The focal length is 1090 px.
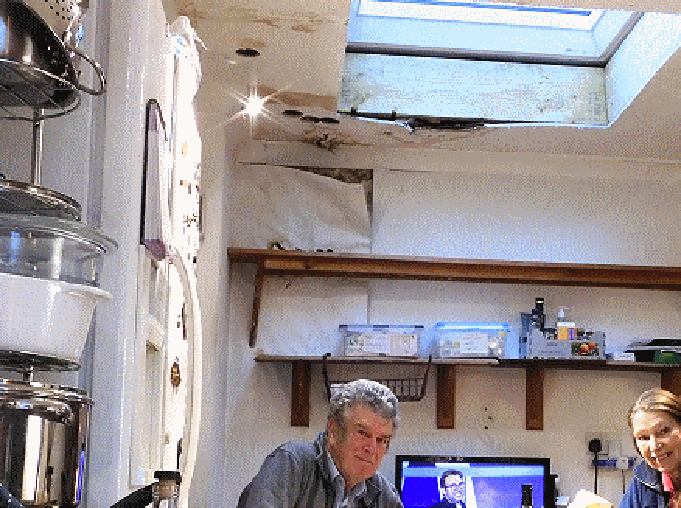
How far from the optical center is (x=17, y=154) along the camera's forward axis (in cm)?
192

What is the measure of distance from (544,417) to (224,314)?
148 centimetres

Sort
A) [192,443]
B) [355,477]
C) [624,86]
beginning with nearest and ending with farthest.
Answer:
[192,443], [355,477], [624,86]

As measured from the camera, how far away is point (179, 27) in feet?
8.00

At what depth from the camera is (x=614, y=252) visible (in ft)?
16.3

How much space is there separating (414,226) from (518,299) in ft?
1.89

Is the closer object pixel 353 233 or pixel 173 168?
pixel 173 168

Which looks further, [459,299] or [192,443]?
[459,299]

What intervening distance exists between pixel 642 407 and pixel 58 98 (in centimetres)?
225

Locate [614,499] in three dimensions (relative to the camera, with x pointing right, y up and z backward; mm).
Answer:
(1227, -1098, -4733)

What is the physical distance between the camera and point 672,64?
12.6 ft

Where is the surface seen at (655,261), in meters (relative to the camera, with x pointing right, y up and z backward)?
(1.46, -0.03, -4.98)

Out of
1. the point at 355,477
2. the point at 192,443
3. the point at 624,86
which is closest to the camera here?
the point at 192,443

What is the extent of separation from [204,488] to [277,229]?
1.23m

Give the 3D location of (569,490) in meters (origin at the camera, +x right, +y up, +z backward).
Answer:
(1.02, -1.05, -4.72)

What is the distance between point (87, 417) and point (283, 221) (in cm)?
331

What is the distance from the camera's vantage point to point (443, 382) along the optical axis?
4748mm

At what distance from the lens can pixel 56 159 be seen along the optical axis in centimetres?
189

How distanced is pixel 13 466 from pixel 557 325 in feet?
11.8

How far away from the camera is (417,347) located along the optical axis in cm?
463

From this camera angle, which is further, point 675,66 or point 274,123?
point 274,123

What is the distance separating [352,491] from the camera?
132 inches

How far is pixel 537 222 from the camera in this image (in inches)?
197
